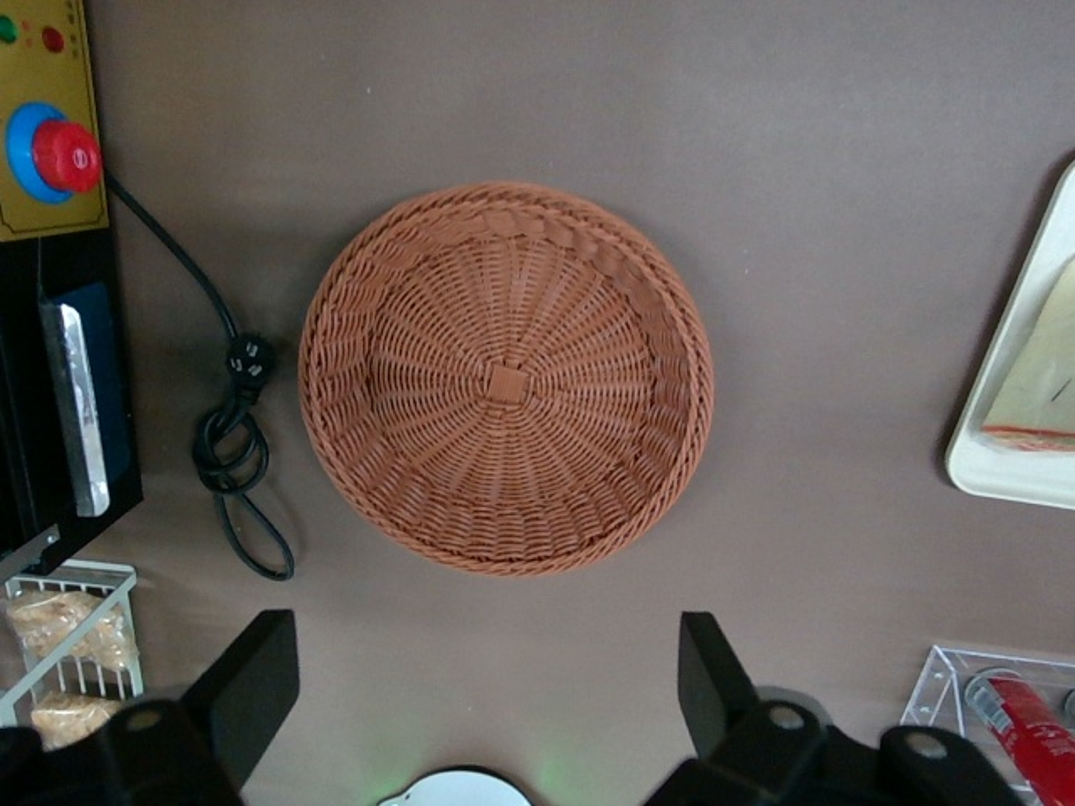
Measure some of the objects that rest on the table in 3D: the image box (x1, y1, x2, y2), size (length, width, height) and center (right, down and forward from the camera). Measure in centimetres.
brown wicker basket: [301, 183, 712, 576]; [28.6, 28.2, 5.8]; [-2.2, -1.1, 48.8] cm

